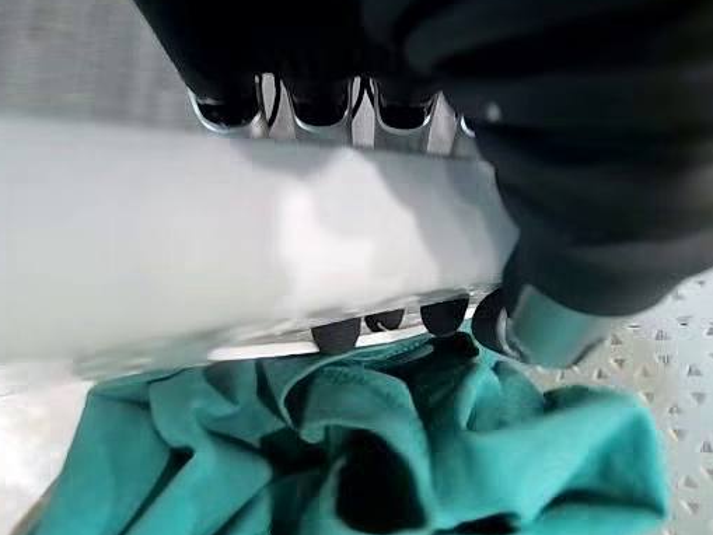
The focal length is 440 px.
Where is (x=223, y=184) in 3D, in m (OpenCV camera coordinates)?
(-0.021, -0.013, 0.070)

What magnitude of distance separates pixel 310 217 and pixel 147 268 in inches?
1.04

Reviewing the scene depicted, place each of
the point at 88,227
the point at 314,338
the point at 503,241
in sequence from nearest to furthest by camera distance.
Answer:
the point at 88,227, the point at 503,241, the point at 314,338

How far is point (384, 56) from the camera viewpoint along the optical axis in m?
0.08

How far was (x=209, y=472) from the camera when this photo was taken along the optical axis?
0.12 m

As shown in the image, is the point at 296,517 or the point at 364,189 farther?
the point at 296,517

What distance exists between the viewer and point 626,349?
17.7cm

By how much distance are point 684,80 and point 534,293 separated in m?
0.04

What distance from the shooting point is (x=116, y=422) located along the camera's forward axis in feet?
0.40

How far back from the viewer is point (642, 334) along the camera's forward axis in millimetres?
171

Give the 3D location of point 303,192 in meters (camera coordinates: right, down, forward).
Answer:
(-0.009, -0.012, 0.074)

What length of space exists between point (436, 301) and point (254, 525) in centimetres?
8.2

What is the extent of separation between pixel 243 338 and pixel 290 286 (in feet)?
0.07

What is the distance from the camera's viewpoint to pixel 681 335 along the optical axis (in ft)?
0.52

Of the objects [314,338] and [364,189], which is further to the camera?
[314,338]

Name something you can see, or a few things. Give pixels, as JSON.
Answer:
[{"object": "teal cloth", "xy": [378, 475]}]

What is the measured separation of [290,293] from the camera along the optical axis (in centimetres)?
7.9

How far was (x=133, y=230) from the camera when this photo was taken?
66mm
